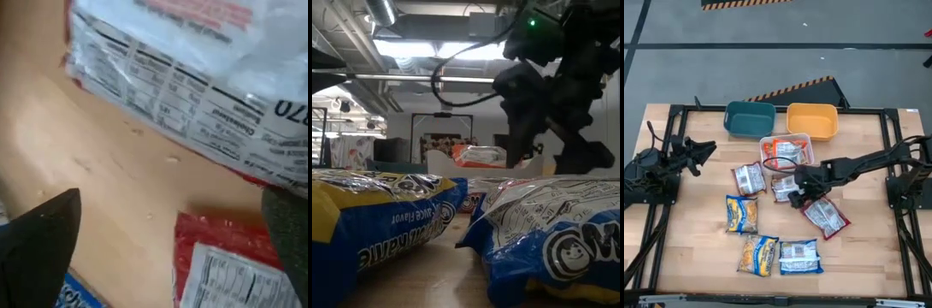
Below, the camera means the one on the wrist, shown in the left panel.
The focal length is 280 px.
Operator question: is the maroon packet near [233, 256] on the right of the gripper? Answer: yep
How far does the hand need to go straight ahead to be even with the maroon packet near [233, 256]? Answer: 0.006 metres ahead.
